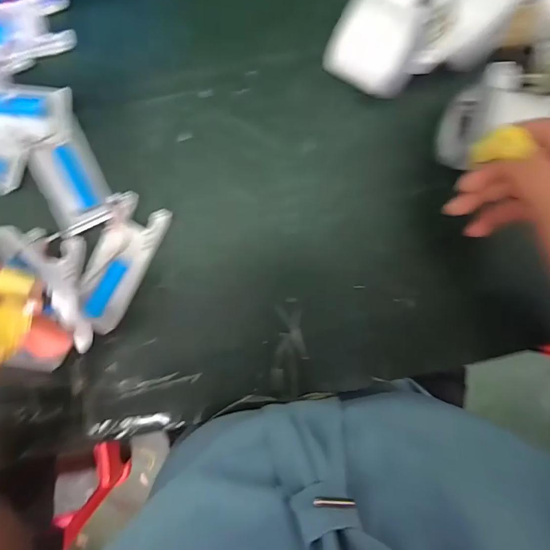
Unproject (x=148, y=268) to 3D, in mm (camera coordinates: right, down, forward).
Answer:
(-104, -5, 319)

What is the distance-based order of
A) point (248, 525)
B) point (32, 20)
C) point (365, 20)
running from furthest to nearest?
1. point (32, 20)
2. point (365, 20)
3. point (248, 525)

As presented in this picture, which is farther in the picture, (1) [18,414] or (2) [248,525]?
(1) [18,414]

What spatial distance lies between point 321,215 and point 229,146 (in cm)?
9.4

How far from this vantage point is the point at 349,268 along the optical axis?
13.05 inches

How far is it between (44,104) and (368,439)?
1.108 feet

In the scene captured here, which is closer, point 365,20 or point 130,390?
point 365,20

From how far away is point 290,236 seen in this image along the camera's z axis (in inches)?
12.88

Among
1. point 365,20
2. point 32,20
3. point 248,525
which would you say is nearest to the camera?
point 248,525

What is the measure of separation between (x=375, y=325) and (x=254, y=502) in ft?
0.543

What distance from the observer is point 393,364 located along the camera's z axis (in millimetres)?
329

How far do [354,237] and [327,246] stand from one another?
24mm

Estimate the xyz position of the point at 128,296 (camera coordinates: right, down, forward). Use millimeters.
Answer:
(-120, 17, 319)

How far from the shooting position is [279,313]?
0.330 meters

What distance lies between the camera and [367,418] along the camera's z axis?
29.2cm

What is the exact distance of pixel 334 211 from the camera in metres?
0.327

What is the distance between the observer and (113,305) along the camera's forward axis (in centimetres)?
31.6

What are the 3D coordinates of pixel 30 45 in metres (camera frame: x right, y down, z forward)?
(-0.185, -0.174, 0.293)

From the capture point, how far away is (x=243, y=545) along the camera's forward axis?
0.223 m

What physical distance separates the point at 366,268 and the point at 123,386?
22.8 cm

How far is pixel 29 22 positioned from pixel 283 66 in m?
0.196

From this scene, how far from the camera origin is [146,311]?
32.4 centimetres
